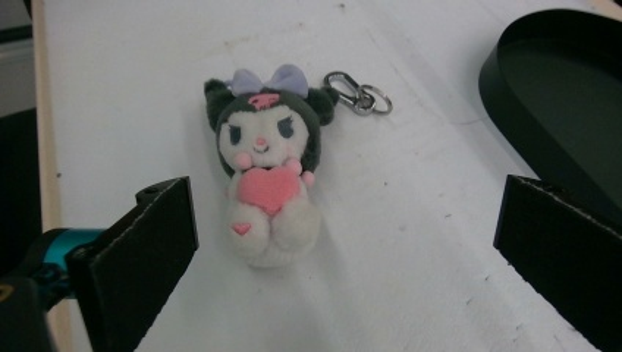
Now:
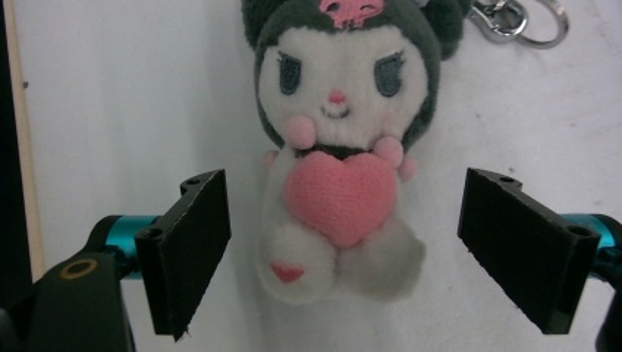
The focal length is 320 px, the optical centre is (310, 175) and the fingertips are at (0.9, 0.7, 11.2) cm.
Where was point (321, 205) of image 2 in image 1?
[256, 189]
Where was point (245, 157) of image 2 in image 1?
[212, 200]
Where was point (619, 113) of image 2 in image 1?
[441, 144]
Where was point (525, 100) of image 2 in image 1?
[386, 143]
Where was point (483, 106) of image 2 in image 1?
[361, 150]
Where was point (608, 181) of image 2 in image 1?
[444, 181]
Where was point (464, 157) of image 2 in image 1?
[355, 180]
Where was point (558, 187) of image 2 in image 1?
[416, 189]
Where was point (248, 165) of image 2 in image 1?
[214, 204]
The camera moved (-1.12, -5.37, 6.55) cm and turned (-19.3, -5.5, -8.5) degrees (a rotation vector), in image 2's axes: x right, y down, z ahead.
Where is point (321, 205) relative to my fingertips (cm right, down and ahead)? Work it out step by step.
Same point in image 1: (256, 189)
Lens distortion: small
Corrected for the turn = (256, 189) rotated by (19.3, 5.5, 8.5) degrees = (292, 73)
Disparity in y = 73 - 205 = -132 px
Pixels from centre = 73 - 175 = -102 px
Depth = (focal length * move down - pixels from centre * move ahead) / disparity = (320 * (-5.37) - (-102) * 6.55) / (-132) = (-1718.4 - (-668.1)) / (-132) = -1050.3 / (-132) = 8.0 cm
Right of the camera = (x - centre x) * depth / focal length = (321 - 310) * 8.0 / 320 = 0.3 cm
Down from the camera = (y - centre y) * depth / focal length = (205 - 175) * 8.0 / 320 = 0.8 cm
From the fingertips = (right, down, depth) - fingertips = (0.3, 0.8, 8.0) - (0.9, 0.7, 11.2) = (-0.6, 0.1, -3.2) cm
Between the fingers? maybe
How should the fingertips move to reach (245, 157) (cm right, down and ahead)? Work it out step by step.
Same point in image 1: (212, 200)
Lens distortion: small
Corrected for the turn = (212, 200) rotated by (19.3, 5.5, 8.5) degrees = (247, 78)
Disparity in y = 78 - 157 = -79 px
Pixels from centre = 78 - 175 = -97 px
Depth = (focal length * move down - pixels from centre * move ahead) / disparity = (320 * (-5.37) - (-97) * 6.55) / (-79) = (-1718.4 - (-635.35)) / (-79) = -1083.05 / (-79) = 13.7 cm
Right of the camera = (x - centre x) * depth / focal length = (245 - 310) * 13.7 / 320 = -2.8 cm
Down from the camera = (y - centre y) * depth / focal length = (157 - 175) * 13.7 / 320 = -0.8 cm
From the fingertips = (right, down, depth) - fingertips = (-2.8, -0.8, 13.7) - (0.9, 0.7, 11.2) = (-3.7, -1.5, 2.5) cm
Between the fingers? no
